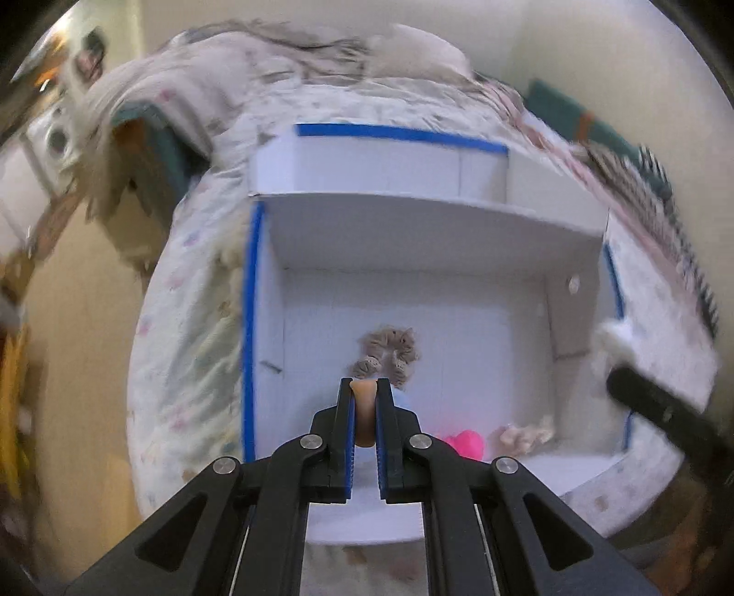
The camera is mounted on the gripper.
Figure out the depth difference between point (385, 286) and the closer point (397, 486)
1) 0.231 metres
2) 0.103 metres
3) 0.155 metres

1

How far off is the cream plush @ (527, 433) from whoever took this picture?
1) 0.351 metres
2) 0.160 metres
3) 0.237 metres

3

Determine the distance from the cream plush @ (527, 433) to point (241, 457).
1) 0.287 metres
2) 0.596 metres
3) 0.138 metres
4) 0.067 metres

1

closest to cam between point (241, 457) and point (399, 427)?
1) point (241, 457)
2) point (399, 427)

2

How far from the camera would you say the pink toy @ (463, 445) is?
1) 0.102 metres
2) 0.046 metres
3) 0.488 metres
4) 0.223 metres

4

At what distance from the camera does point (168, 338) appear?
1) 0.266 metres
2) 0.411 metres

1

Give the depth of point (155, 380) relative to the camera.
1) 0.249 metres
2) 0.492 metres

1

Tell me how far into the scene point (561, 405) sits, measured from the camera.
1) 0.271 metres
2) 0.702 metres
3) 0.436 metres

1

